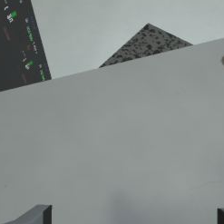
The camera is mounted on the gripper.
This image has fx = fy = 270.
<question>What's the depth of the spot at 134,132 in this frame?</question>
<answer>Around 13.5 inches.</answer>
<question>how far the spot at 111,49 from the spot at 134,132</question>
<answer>It's about 51.6 inches.</answer>
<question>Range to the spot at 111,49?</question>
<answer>62.9 inches or so.</answer>
